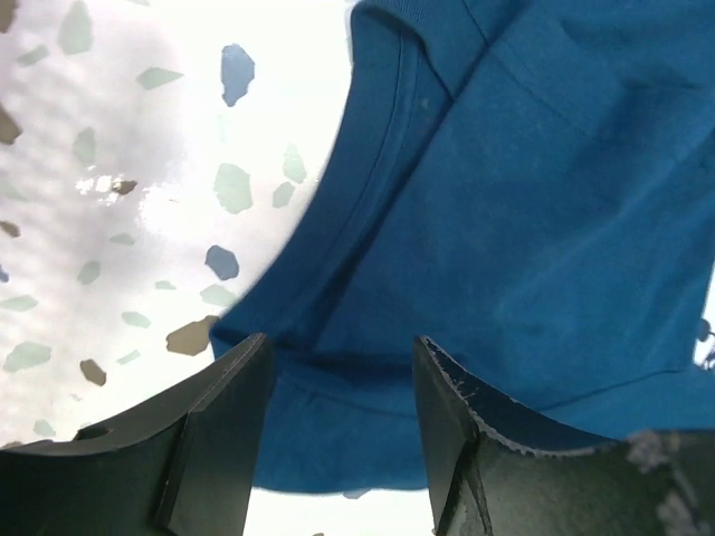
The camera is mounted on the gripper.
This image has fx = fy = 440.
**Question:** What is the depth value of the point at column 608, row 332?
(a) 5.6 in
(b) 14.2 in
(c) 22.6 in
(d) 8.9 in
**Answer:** d

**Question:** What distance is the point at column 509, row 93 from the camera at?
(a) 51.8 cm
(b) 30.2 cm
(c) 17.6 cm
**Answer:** c

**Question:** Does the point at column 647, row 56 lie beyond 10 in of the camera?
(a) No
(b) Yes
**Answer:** a

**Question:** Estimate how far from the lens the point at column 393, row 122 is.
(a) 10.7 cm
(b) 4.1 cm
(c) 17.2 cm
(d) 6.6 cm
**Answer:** c

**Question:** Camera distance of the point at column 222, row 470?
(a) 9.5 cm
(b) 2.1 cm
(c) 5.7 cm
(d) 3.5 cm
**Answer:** a

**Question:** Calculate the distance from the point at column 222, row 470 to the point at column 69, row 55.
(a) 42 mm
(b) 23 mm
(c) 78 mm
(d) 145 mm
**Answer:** d

